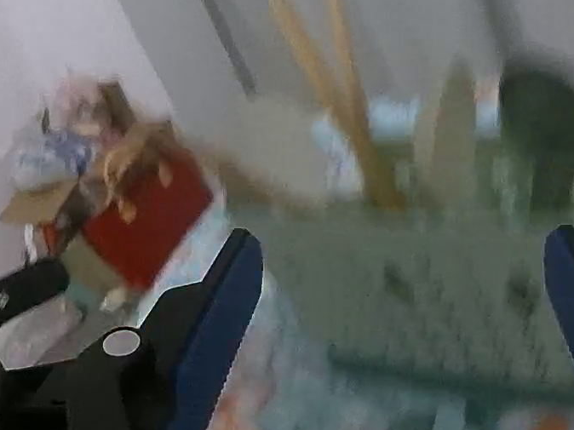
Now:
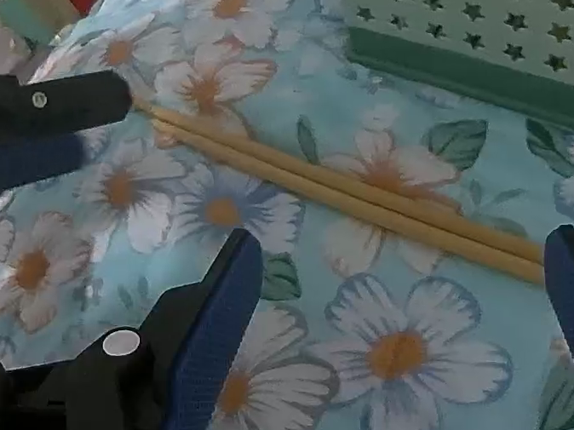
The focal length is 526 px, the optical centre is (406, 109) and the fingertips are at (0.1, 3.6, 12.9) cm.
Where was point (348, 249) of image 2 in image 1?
out of view
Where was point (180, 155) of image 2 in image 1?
out of view
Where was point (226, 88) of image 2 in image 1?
[242, 404]
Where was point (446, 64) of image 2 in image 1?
[400, 369]
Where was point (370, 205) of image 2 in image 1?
out of view
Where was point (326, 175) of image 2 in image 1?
out of view
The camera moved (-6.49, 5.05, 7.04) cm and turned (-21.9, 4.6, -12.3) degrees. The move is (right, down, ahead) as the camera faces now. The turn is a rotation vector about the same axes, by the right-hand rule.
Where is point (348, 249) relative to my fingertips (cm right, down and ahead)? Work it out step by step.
Same point in image 1: out of view, so can't triangulate
Depth ≈ 18.7 cm
Right of the camera = (x - centre x) · depth / focal length = (348 - 406) · 18.7 / 526 = -2.1 cm
Down from the camera = (y - centre y) · depth / focal length = (249 - 109) · 18.7 / 526 = 5.0 cm
Offset = (right, down, depth) - fingertips = (-2.1, 5.0, 18.7) - (0.1, 3.6, 12.9) = (-2.2, 1.4, 5.8) cm
Between the fingers? no
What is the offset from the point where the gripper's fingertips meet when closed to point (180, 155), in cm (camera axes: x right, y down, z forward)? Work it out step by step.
Same point in image 1: out of view, so can't triangulate
Depth ≈ 22.5 cm
Right of the camera ≈ -10.4 cm
Down from the camera ≈ 2.1 cm
Offset = (right, down, depth) - fingertips = (-10.4, 2.1, 22.5) - (0.1, 3.6, 12.9) = (-10.5, -1.5, 9.6) cm
Between the fingers? no
